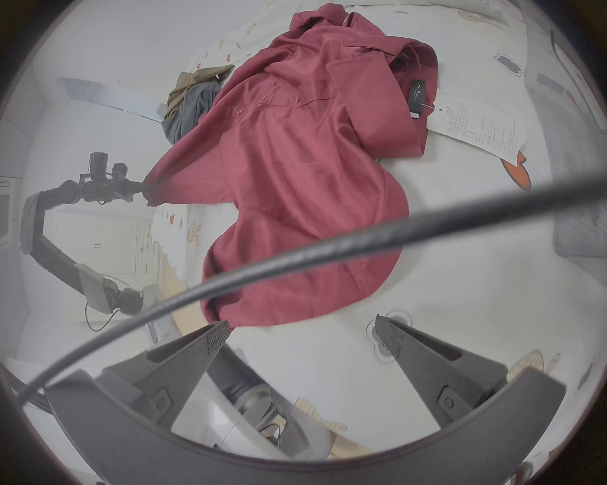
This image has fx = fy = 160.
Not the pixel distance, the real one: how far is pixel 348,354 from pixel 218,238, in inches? 7.9 inches.
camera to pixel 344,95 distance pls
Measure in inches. 4.2 inches.
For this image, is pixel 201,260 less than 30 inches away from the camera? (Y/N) Y.
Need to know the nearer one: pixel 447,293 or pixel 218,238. Pixel 447,293.
